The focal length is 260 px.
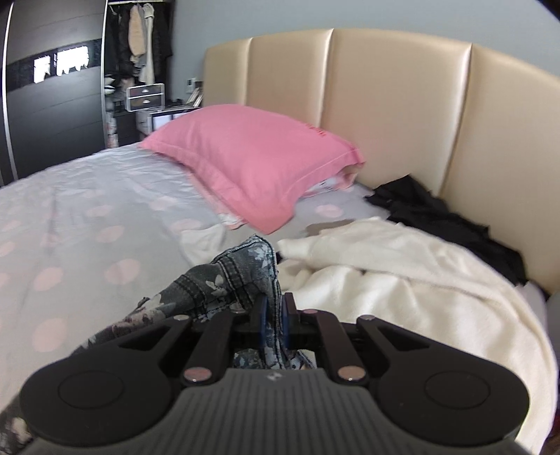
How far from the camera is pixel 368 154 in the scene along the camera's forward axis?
0.72 metres

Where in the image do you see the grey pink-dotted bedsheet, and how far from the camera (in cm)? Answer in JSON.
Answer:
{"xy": [87, 209], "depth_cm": 55.9}

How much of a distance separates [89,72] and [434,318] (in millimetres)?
2352

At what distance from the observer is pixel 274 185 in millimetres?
591

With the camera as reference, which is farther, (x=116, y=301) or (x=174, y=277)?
(x=174, y=277)

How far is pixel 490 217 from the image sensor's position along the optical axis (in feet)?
1.62

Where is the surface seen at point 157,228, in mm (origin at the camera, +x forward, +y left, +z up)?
(512, 251, 17)

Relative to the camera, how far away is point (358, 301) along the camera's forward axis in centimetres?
20.1

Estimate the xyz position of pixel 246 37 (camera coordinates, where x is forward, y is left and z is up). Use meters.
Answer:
(1.050, 0.159, 1.009)

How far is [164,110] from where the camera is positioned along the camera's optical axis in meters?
1.36

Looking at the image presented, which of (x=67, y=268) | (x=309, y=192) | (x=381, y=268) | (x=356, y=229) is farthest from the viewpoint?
(x=309, y=192)

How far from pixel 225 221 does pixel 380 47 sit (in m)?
0.64

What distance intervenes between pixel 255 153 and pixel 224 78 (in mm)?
794

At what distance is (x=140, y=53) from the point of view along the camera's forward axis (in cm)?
153.0

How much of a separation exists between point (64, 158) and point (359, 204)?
2157 millimetres

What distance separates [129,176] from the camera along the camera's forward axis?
2.496 feet

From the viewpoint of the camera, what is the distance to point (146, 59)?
1.60 metres

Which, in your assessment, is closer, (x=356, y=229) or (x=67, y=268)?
(x=356, y=229)
